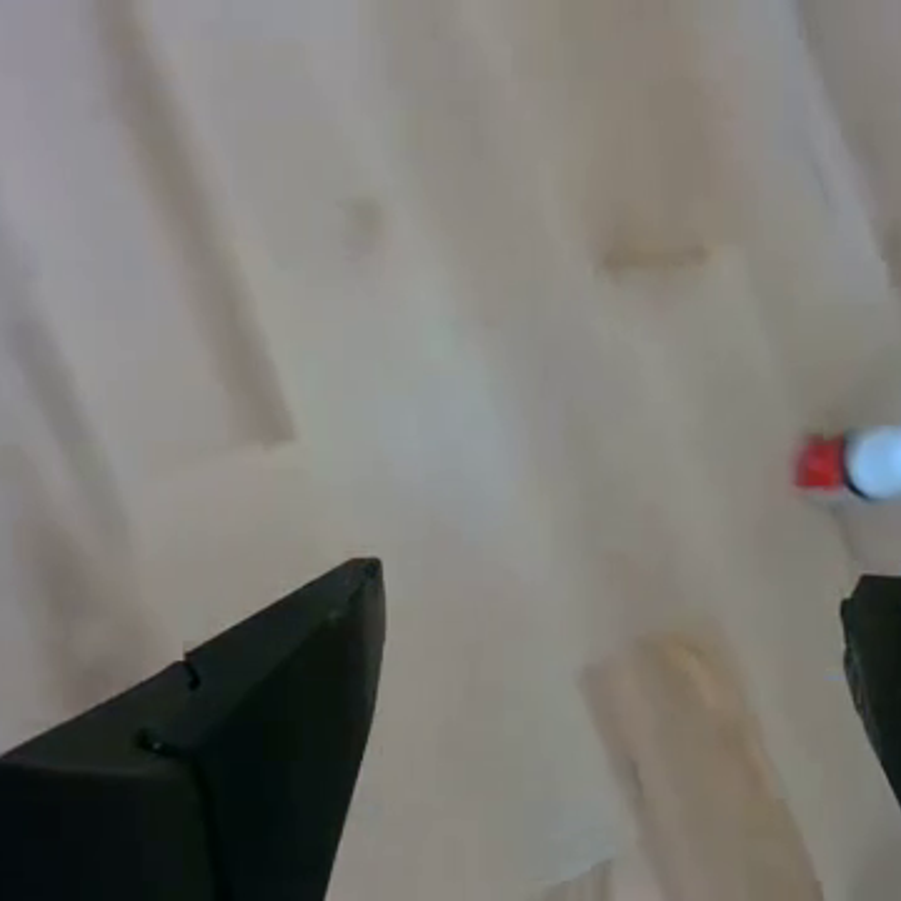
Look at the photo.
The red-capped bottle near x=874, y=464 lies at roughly 0.199 m from the camera.
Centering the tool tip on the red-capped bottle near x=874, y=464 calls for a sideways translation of 0.069 m to the right.
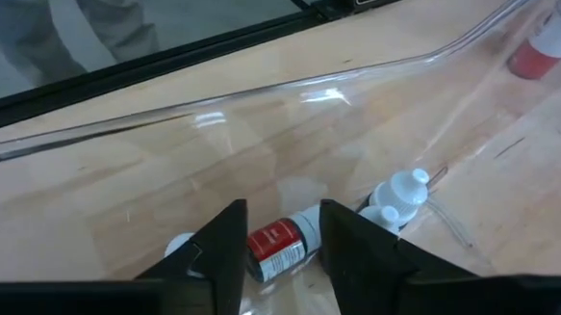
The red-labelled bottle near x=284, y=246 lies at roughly 0.120 m from the camera.
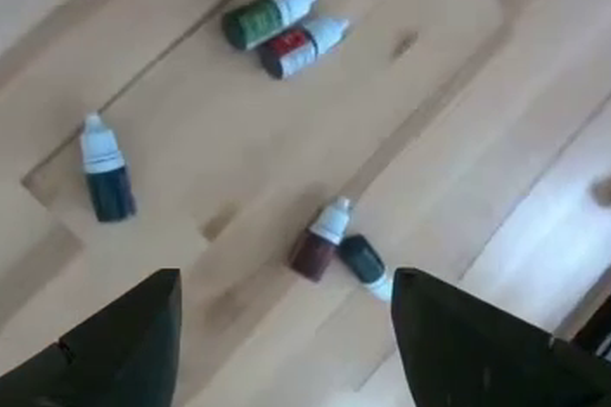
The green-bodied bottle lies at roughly 0.266 m from the camera.
